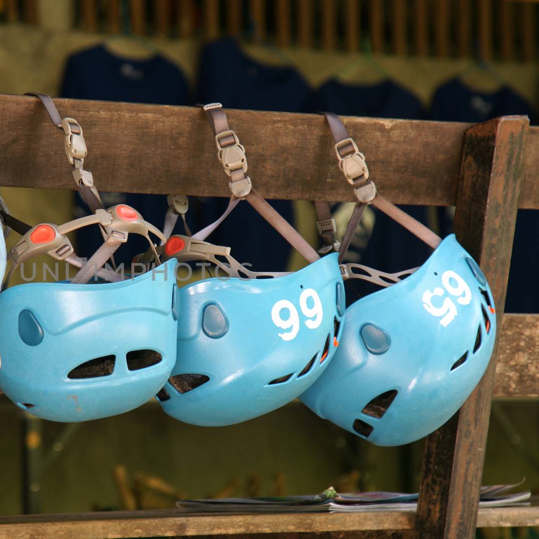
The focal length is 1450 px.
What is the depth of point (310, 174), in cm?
201.6
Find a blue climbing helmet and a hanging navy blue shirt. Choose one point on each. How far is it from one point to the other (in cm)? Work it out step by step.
Blue climbing helmet: at (405, 331), depth: about 190.8 cm
Hanging navy blue shirt: at (252, 94), depth: about 408.9 cm
Gap across the image: about 57.6 cm
Depth gap = 408.9 - 190.8 = 218.1 cm
Distance = sqrt(gap across the image^2 + depth gap^2) = sqrt(57.6^2 + 218.1^2) = 225.6 cm
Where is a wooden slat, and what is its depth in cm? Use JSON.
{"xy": [127, 128], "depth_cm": 193.0}
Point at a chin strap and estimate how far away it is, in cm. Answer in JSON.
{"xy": [363, 198], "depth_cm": 196.8}
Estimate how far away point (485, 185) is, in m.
2.023
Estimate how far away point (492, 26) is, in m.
4.498
